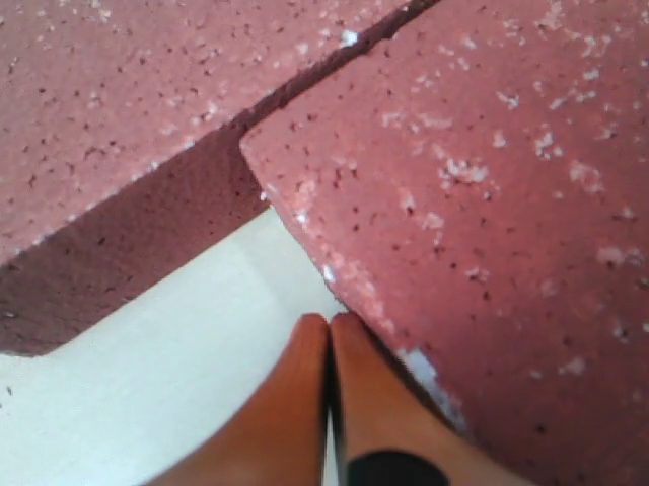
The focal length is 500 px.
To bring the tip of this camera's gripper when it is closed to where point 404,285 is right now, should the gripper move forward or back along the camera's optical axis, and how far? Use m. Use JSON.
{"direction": "back", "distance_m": 0.022}

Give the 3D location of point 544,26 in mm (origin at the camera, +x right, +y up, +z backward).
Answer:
(49, 43, -113)

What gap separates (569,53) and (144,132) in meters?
0.095

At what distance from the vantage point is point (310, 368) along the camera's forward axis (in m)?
0.089

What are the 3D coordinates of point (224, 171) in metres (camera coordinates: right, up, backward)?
(-0.025, 0.012, -0.126)

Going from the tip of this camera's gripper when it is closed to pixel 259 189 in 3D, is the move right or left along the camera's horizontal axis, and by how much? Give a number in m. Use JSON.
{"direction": "left", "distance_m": 0.020}

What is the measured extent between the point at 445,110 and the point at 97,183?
0.077m

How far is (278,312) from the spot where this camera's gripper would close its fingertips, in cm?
3.0

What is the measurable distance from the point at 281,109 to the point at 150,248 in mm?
53

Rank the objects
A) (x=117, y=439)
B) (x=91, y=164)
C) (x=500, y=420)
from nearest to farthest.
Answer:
(x=500, y=420)
(x=91, y=164)
(x=117, y=439)

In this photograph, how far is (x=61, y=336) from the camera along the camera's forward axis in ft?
0.469

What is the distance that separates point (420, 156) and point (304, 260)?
0.057 metres

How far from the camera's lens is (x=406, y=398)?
7.9 centimetres

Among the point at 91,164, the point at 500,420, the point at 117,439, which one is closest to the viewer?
the point at 500,420

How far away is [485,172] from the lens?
0.340ft

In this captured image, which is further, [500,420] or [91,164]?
[91,164]

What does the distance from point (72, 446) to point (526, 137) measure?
0.460ft

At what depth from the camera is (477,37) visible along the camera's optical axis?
4.50 inches

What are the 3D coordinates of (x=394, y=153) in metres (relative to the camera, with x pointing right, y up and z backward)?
(0.015, 0.014, -0.107)

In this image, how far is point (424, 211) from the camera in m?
0.102

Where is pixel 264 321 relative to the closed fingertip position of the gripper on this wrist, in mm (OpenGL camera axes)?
(-19, 2, -25)

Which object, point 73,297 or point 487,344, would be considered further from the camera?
point 73,297

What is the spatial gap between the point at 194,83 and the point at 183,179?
0.022 meters

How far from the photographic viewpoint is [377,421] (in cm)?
7.3

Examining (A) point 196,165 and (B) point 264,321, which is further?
(B) point 264,321

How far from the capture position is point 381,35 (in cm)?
12.1

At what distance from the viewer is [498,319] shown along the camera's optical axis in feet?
0.309
